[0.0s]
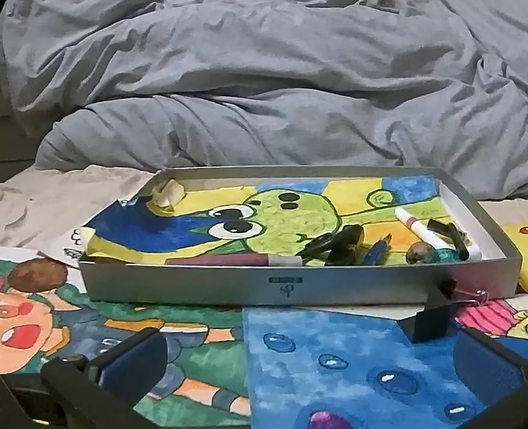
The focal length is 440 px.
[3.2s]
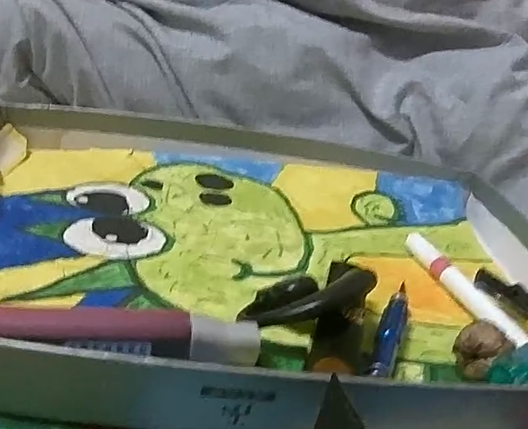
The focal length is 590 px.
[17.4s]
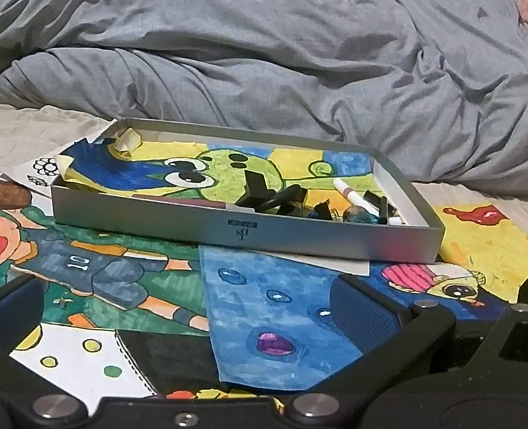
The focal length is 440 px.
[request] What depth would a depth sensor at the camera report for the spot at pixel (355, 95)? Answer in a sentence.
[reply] I'd say 629 mm.
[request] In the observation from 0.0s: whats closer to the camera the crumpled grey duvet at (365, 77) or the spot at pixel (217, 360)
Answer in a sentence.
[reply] The spot at pixel (217, 360) is the nearer one.
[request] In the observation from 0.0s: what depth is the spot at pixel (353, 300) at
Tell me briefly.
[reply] 325 mm, roughly.
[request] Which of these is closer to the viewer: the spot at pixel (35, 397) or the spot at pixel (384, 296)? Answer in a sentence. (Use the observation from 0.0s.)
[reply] That would be the spot at pixel (35, 397).
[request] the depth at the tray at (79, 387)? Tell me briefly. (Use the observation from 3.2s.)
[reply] Roughly 183 mm from the viewpoint.
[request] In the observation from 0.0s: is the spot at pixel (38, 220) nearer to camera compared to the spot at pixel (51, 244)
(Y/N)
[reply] N
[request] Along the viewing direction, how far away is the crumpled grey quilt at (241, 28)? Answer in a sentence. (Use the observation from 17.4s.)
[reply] That's 648 mm.
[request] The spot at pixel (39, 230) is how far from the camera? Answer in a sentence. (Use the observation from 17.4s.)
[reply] Its depth is about 354 mm.
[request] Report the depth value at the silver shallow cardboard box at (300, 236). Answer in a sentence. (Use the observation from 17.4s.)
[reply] The depth is 379 mm.
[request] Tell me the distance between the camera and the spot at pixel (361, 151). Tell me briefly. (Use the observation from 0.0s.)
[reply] Roughly 567 mm from the viewpoint.
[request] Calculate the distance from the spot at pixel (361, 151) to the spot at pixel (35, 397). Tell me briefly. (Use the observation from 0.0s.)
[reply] Approximately 529 mm.
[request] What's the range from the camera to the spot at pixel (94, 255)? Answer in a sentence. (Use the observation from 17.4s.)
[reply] The camera is 340 mm from the spot at pixel (94, 255).
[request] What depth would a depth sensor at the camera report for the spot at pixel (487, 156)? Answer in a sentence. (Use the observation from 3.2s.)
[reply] The depth is 433 mm.
